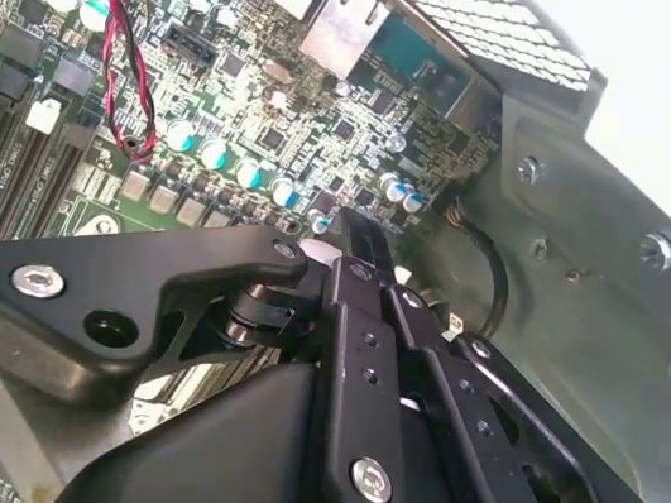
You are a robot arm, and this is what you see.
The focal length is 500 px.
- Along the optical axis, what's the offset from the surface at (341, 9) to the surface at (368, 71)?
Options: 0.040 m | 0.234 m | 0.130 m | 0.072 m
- 0.040 m
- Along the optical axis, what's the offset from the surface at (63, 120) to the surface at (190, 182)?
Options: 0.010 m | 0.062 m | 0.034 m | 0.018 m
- 0.034 m
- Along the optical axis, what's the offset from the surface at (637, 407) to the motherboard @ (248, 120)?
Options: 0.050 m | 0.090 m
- 0.050 m
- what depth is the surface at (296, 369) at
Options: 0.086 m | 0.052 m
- 0.086 m
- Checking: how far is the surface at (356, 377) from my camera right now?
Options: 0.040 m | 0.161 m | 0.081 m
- 0.081 m
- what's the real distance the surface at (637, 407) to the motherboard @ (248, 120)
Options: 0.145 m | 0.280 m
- 0.145 m
